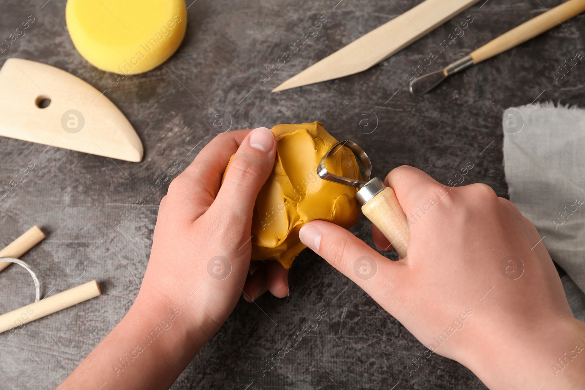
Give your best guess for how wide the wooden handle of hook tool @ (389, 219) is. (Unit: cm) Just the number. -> 1.8
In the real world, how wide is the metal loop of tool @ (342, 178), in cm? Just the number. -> 3.4
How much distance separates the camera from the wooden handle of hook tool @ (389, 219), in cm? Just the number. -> 29.6
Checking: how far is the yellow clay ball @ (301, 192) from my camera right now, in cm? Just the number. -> 31.2
